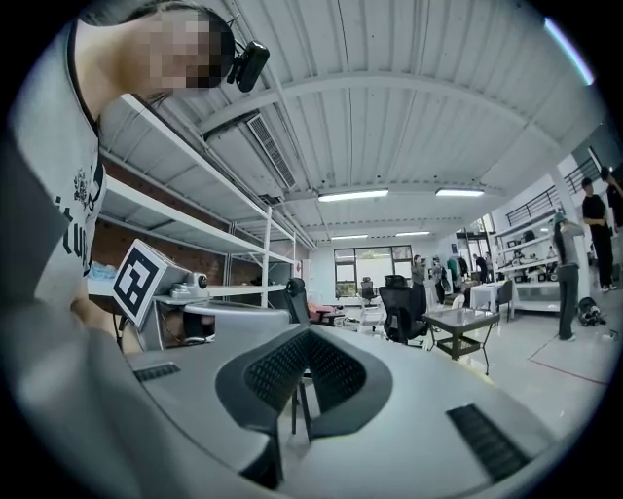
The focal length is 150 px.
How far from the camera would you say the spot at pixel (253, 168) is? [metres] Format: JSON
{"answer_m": 1.623}
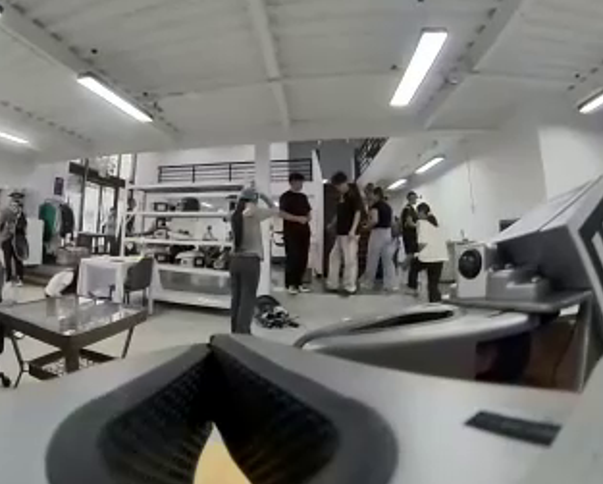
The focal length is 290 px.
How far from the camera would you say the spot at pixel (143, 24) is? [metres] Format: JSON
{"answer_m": 1.625}
